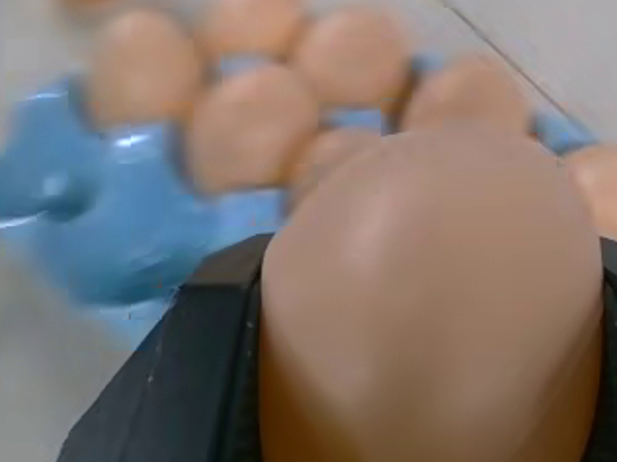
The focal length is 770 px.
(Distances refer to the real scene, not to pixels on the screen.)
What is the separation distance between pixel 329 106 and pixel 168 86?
2.05 inches

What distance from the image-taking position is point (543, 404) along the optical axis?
0.07 metres

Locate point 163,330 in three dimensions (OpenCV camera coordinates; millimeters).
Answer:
(-13, 9, 74)

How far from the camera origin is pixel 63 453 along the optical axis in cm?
6.5

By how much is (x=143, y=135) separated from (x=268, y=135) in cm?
4.0

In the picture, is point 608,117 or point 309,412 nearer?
point 309,412

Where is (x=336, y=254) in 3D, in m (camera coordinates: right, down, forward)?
(0.003, 0.002, 0.075)

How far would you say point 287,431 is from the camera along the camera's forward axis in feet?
0.25

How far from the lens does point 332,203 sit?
0.264ft

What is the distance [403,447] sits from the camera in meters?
0.07

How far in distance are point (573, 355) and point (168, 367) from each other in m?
0.04

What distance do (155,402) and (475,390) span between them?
0.03 m

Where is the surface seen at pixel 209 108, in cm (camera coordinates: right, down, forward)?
(-2.9, -3.7, 23.2)

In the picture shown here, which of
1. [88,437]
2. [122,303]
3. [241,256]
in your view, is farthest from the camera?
[122,303]

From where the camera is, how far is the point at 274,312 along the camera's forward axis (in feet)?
0.25

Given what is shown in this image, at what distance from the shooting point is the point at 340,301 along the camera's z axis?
7.2 cm

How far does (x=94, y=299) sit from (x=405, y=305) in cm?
15.8

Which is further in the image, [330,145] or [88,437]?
[330,145]

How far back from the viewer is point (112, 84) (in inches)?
9.77

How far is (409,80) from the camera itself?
10.30 inches

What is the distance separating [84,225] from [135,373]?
0.17m

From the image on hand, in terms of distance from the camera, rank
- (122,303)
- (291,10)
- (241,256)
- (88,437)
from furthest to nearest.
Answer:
(291,10) > (122,303) > (241,256) > (88,437)

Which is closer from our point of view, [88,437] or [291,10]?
[88,437]
